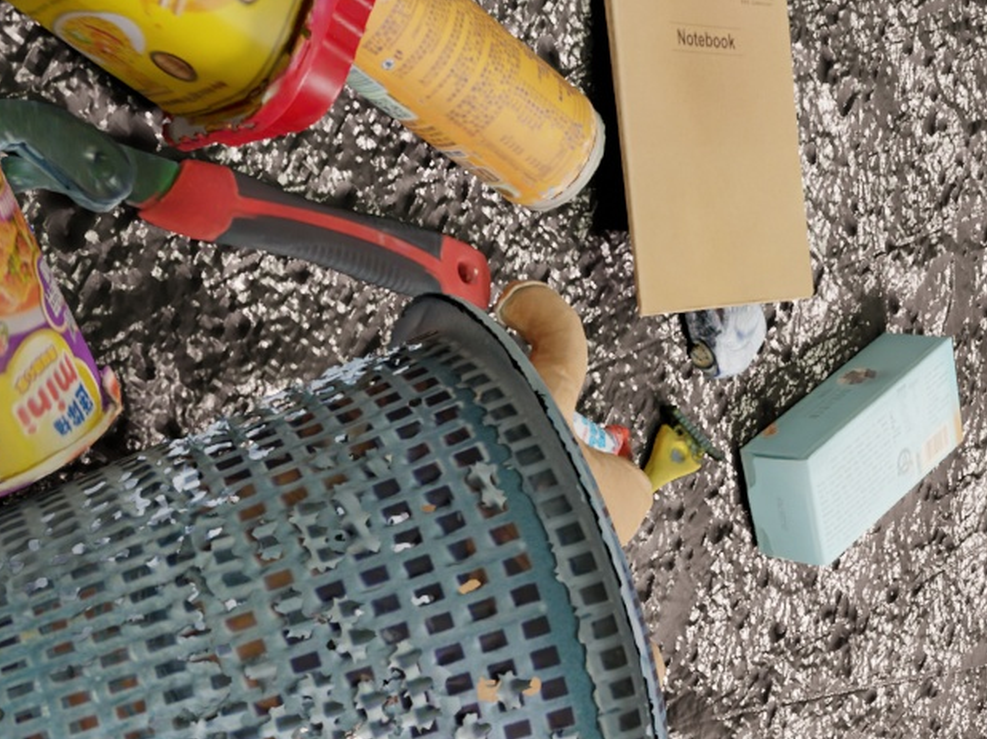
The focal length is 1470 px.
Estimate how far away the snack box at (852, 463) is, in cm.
90.5
